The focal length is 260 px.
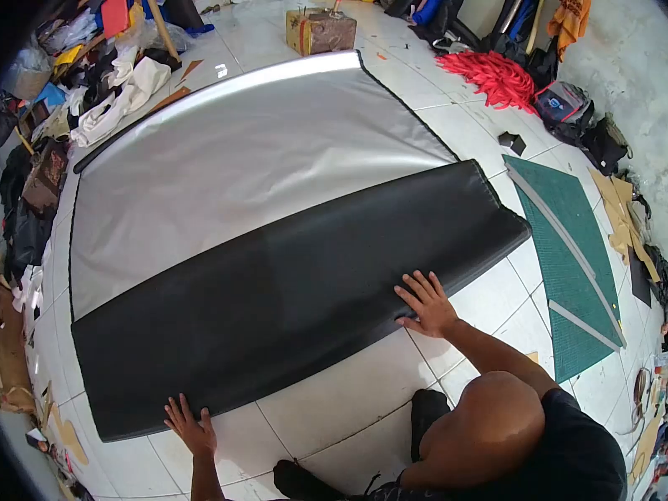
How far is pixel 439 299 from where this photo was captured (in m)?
0.529

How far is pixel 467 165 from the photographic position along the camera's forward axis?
0.780 m

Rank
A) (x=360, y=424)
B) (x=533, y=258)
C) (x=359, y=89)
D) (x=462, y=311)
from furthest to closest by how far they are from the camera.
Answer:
(x=359, y=89)
(x=533, y=258)
(x=462, y=311)
(x=360, y=424)

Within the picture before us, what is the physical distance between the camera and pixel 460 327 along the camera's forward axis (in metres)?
0.476

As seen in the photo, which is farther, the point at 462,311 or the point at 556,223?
the point at 556,223

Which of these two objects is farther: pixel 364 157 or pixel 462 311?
pixel 364 157

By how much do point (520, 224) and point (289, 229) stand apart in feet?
2.244

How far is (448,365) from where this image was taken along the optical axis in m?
0.539

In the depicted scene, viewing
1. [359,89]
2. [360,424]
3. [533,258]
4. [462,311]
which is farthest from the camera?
[359,89]

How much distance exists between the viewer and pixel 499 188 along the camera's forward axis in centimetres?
74.0

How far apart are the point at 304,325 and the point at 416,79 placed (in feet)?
3.921

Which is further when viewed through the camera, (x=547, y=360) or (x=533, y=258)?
(x=533, y=258)

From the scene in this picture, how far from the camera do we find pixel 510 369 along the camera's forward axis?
0.317 m

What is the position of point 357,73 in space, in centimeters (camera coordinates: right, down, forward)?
(8.7, -80.6, 96.4)

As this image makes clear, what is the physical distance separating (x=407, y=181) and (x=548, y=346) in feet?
2.284

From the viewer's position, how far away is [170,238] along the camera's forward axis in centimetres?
62.7

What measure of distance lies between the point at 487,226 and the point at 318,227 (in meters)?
0.471

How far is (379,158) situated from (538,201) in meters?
0.660

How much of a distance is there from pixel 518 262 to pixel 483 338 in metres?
0.389

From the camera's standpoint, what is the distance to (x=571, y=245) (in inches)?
27.46

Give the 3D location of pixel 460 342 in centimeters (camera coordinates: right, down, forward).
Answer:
(25.8, 19.0, 45.6)

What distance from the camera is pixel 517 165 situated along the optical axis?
822 millimetres

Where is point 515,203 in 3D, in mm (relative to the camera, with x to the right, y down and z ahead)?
(630, -171, 723)
